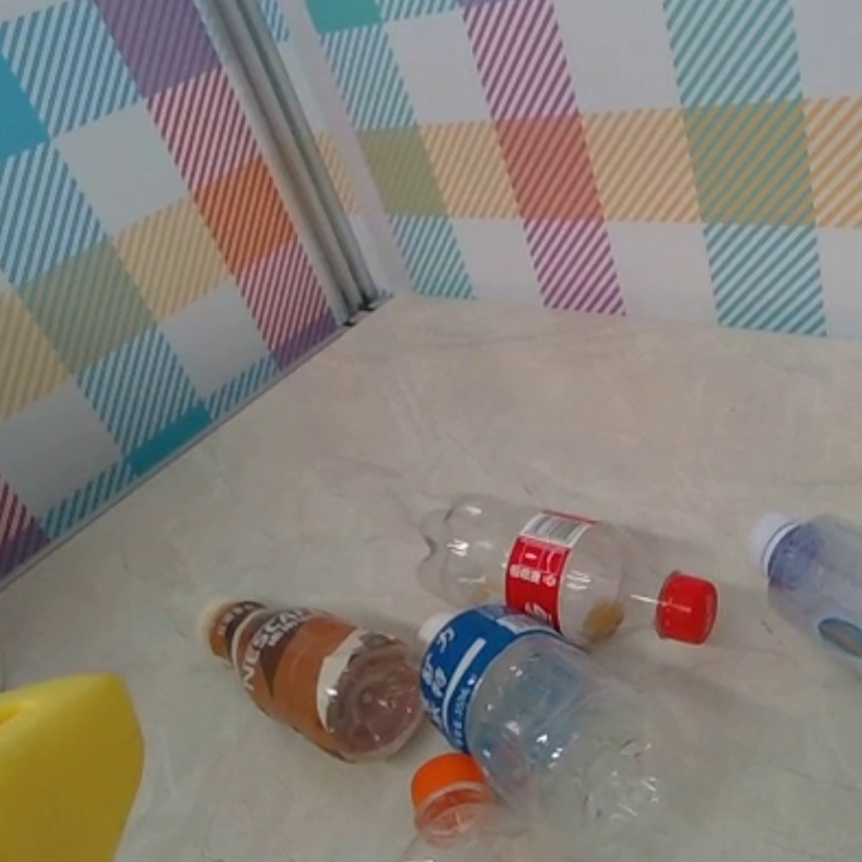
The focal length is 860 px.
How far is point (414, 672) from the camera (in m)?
0.405
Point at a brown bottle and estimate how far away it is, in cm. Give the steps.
Location: (333, 681)
Opposite edges: (290, 725), (331, 614)
Size in pixels = sqrt((331 - 290)^2 + (725 - 614)^2) = 118 px
Physical size: about 5.3 cm
Distance = focal length * physical size / size in pixels = 860 * 5.3 / 118 = 38.6 cm
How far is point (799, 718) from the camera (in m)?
0.371
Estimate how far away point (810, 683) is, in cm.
38.3
